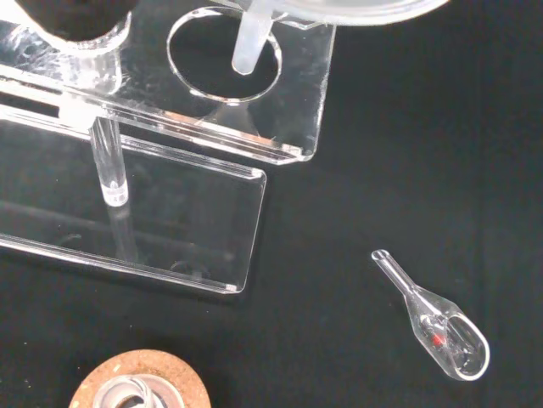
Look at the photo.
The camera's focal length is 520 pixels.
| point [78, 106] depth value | 202 mm |
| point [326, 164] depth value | 410 mm |
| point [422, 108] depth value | 451 mm |
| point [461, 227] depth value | 411 mm |
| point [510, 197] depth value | 431 mm |
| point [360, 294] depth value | 373 mm |
